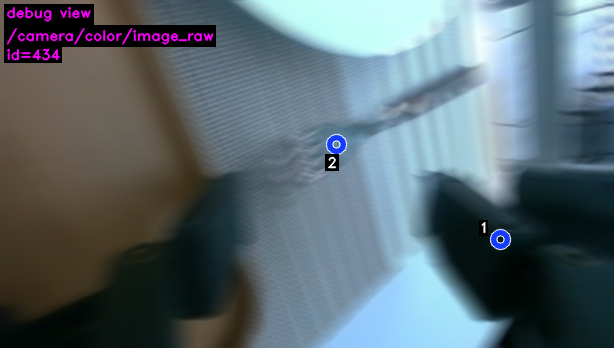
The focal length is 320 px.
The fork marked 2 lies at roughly 6.5 inches from the camera.
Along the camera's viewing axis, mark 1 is 2.6 inches out.
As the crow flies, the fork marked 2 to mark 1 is 4.1 inches.
